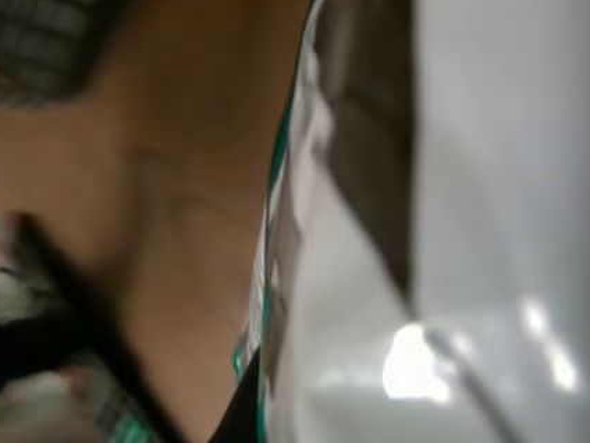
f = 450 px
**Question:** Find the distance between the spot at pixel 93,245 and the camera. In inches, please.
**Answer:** 20.3 inches.

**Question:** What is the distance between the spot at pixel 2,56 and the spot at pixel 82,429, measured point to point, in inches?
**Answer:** 14.4 inches.

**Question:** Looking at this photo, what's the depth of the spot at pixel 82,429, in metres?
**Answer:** 0.426 metres.

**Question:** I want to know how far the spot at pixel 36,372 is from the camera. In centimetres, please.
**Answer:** 43.0 centimetres.

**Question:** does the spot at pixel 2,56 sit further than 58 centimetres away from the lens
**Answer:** No.

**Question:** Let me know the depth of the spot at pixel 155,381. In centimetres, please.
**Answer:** 44.3 centimetres.

